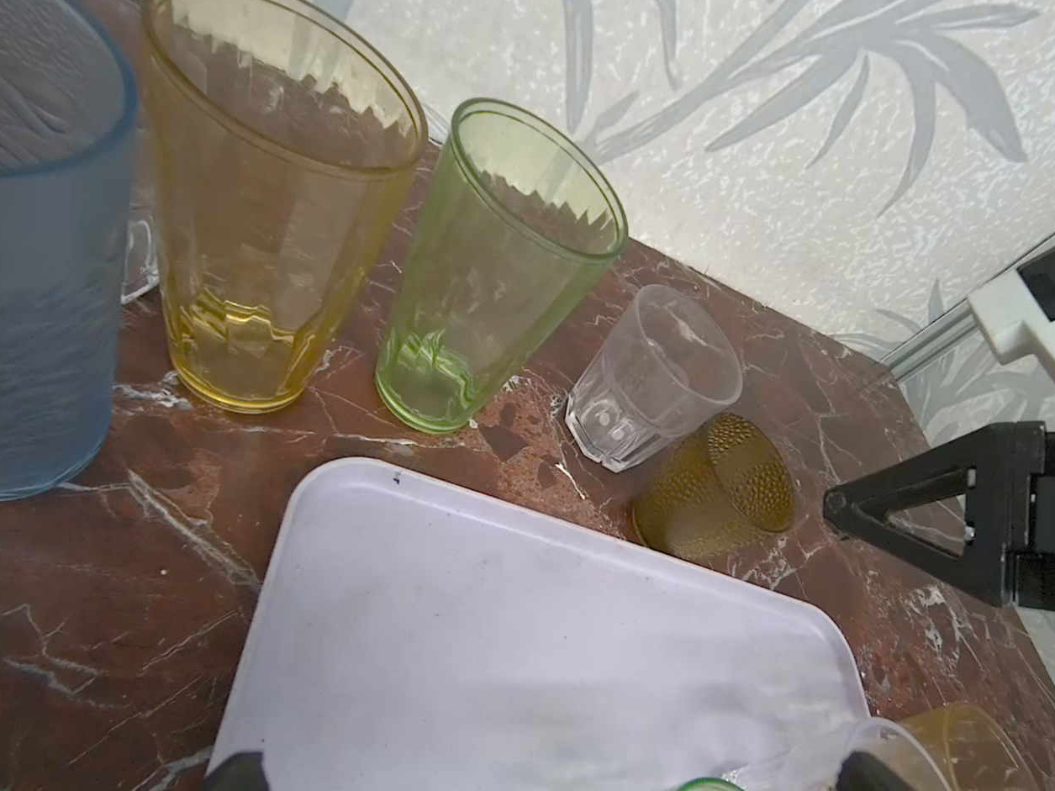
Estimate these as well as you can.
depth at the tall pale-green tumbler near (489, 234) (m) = 0.21
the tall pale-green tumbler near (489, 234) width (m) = 0.07
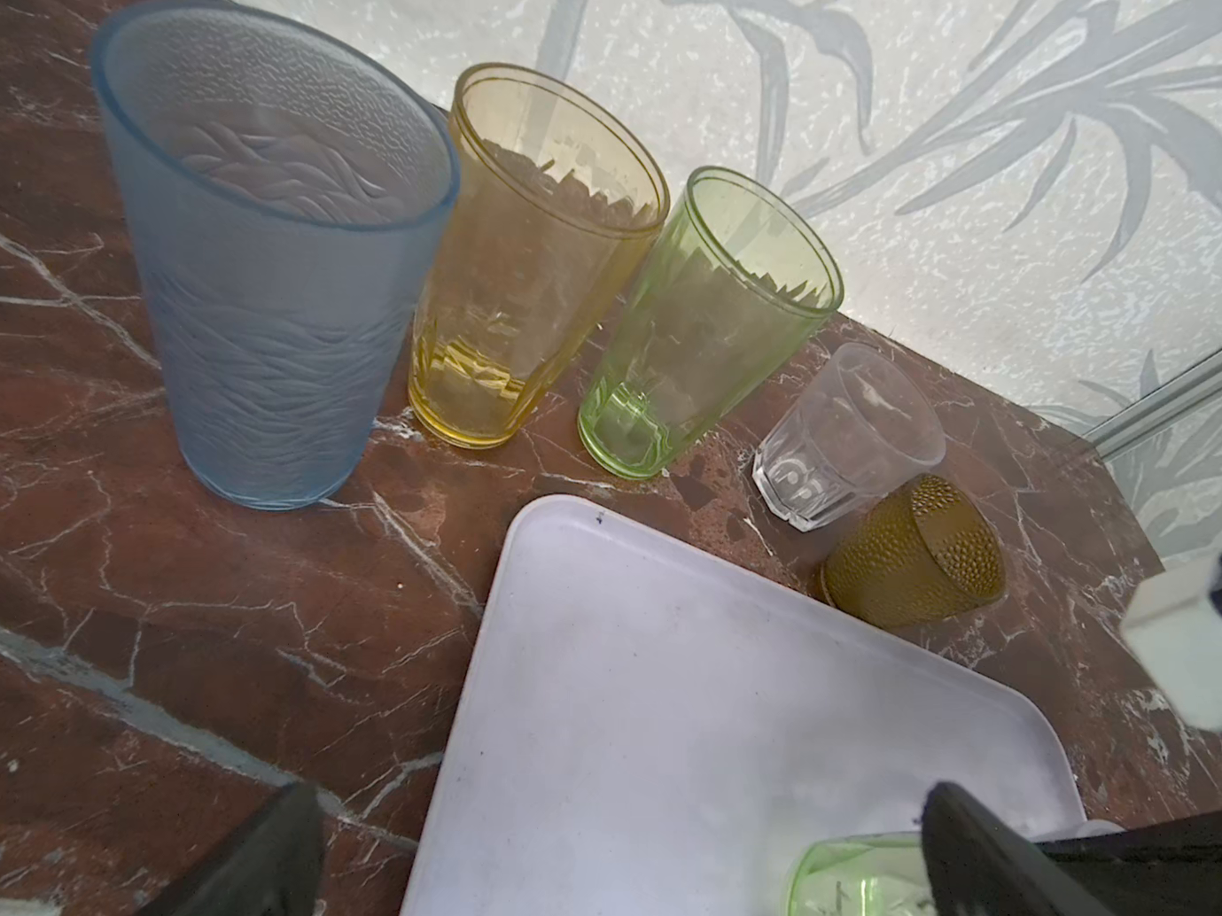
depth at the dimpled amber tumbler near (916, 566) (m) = 0.31
